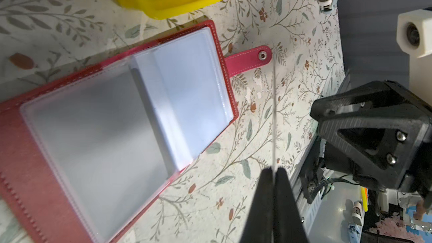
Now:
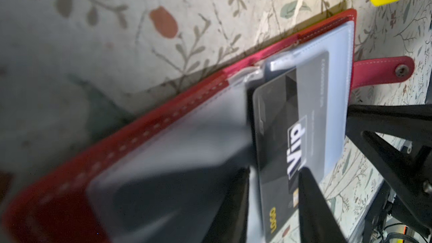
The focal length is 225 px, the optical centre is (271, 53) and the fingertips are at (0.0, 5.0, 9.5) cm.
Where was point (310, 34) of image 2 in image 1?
[153, 44]
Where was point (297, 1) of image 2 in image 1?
[140, 25]
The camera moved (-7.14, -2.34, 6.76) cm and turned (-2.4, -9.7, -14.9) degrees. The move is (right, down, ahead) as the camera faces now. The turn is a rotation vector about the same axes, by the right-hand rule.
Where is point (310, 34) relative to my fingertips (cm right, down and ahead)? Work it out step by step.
Match in image 1: (153, 44)
Lens distortion: small
With the camera's turn undone = (153, 44) rotated by (2.4, 9.7, 14.9) degrees = (204, 12)
Shift in x = 204 − 310 = -106 px
Pixels from centre = 204 − 271 = -67 px
Depth = (focal length × move right − pixels from centre × move ahead) ÷ shift = (225 × (-7.14) − (-67) × 6.76) ÷ (-106) = (-1606.5 − (-452.92)) ÷ (-106) = -1153.58 ÷ (-106) = 10.9 cm
Right of the camera = (x − centre x) × depth ÷ focal length = (310 − 271) × 10.9 ÷ 225 = 1.9 cm
Down from the camera = (y − centre y) × depth ÷ focal length = (34 − 53) × 10.9 ÷ 225 = -0.9 cm
Offset = (right, down, depth) − fingertips = (1.9, -0.9, 10.9) − (0.0, 5.0, 9.5) = (1.9, -5.9, 1.4) cm
Between the fingers? no
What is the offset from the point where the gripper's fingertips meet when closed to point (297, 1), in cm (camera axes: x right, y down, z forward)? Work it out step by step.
Match in image 1: (140, 25)
Lens distortion: small
With the camera's turn undone = (140, 25) rotated by (2.4, 9.7, 14.9) degrees = (197, -8)
Shift in x = 197 − 297 = -100 px
Pixels from centre = 197 − 271 = -74 px
Depth = (focal length × move right − pixels from centre × move ahead) ÷ shift = (225 × (-7.14) − (-74) × 6.76) ÷ (-100) = (-1606.5 − (-500.24)) ÷ (-100) = -1106.26 ÷ (-100) = 11.1 cm
Right of the camera ≈ 1.3 cm
Down from the camera ≈ -2.4 cm
Offset = (right, down, depth) − fingertips = (1.3, -2.4, 11.1) − (0.0, 5.0, 9.5) = (1.3, -7.4, 1.6) cm
Between the fingers? no
